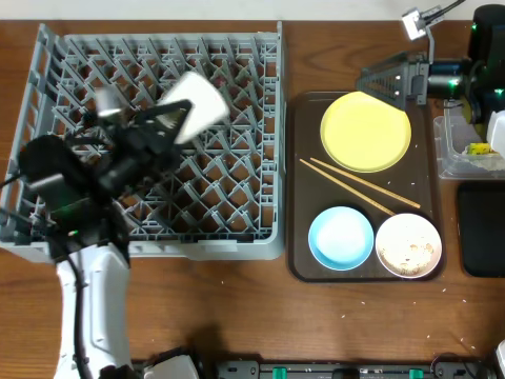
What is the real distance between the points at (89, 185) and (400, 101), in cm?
42.3
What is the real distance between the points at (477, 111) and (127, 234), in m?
0.479
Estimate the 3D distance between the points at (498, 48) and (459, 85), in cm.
7.9
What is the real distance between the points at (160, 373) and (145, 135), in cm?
31.1
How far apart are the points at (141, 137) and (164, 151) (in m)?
0.034
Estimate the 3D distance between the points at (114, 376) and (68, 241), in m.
0.216
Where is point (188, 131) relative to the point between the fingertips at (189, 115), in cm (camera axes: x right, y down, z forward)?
-0.8, 2.0, 2.4
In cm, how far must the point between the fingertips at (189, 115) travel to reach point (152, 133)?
7.6
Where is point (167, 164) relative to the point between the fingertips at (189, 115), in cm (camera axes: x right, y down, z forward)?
-3.4, 7.0, 1.0
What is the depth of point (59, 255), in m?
0.551
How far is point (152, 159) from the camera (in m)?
0.609
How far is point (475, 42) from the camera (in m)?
0.647
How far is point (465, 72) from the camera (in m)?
0.686
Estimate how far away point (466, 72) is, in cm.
69.1
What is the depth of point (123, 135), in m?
0.607
